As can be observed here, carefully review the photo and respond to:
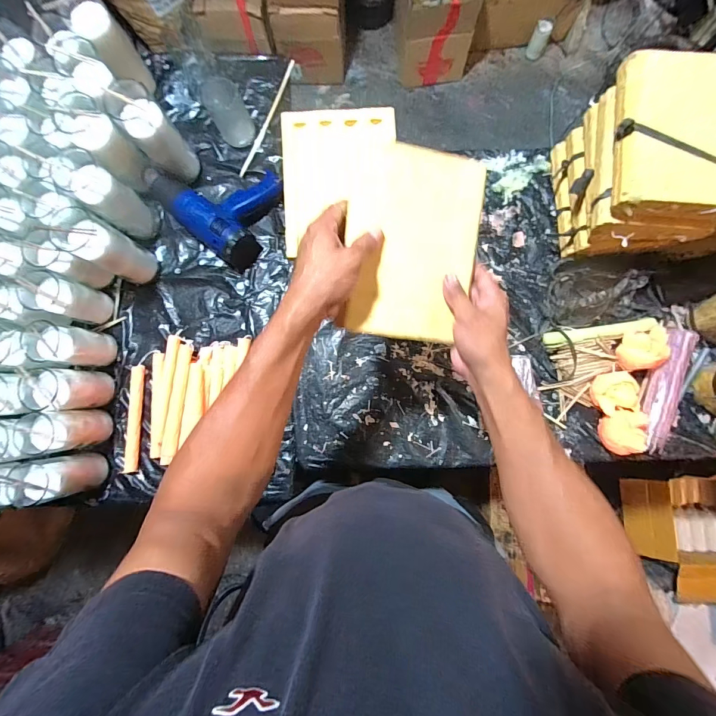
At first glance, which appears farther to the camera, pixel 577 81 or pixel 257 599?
pixel 577 81

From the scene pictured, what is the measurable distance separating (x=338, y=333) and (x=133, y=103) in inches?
19.04

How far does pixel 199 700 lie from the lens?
0.169m

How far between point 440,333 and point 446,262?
8.4cm

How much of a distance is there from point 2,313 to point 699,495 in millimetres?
1925

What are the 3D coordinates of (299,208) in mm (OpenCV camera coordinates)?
(-82, -212, 504)

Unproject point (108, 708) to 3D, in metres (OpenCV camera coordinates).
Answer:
(-0.119, 0.167, 0.169)

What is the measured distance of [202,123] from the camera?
71.6 centimetres

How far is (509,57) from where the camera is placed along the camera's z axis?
4.702ft

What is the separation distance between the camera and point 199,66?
70.9cm

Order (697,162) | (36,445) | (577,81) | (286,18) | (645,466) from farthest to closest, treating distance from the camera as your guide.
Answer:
(577,81), (286,18), (645,466), (36,445), (697,162)

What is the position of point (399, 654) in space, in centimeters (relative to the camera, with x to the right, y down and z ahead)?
(2.4, 17.3, 20.7)

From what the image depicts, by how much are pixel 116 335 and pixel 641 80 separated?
36.11 inches

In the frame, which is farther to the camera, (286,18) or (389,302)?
(286,18)

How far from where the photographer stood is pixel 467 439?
0.636 m

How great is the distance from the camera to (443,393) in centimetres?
65.1

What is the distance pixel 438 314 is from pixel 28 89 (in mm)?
815

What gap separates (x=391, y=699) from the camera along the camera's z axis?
0.601 ft

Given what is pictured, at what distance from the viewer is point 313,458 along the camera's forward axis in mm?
642

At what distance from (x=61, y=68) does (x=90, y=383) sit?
0.518m

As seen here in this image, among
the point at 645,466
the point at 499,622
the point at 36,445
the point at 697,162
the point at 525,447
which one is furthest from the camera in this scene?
the point at 645,466

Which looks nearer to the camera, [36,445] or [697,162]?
[697,162]

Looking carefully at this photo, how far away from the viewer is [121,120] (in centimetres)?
57.8
